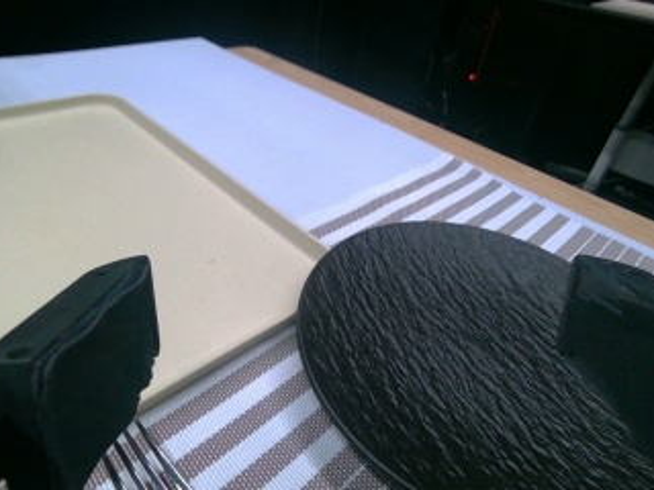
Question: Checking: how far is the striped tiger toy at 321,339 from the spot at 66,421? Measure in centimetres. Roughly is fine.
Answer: I can't answer that: there isn't a striped tiger toy in the photo.

Question: Point to the fork tines, then give the depth in centimetres.
Answer: 133,460, 19 centimeters

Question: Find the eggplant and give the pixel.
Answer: I don't see the eggplant anywhere in the frame.

